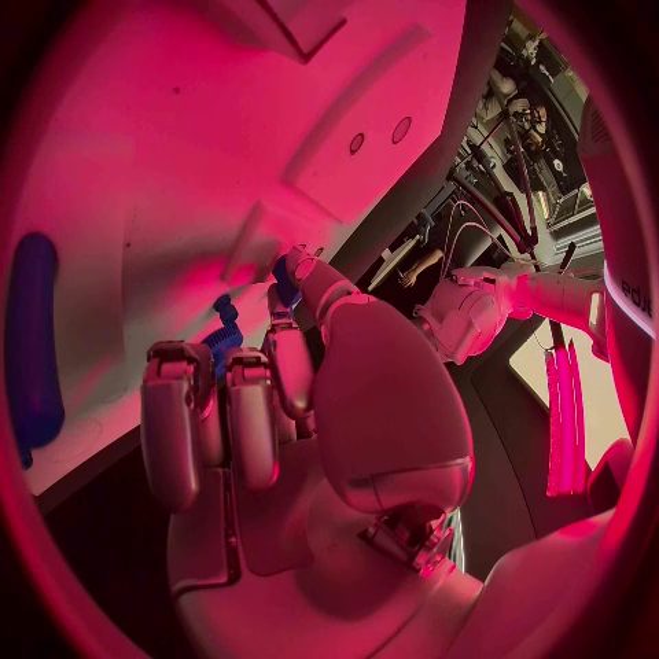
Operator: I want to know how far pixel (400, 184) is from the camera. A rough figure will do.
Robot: about 9 in
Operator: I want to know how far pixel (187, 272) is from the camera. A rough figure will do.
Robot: about 3 in
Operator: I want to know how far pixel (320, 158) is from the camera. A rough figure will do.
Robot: about 3 in
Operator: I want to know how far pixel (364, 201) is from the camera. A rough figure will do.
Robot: about 7 in
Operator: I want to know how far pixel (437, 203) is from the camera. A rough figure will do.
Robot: about 41 in
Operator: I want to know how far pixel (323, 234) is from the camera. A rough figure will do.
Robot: about 7 in
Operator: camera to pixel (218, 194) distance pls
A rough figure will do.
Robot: about 3 in
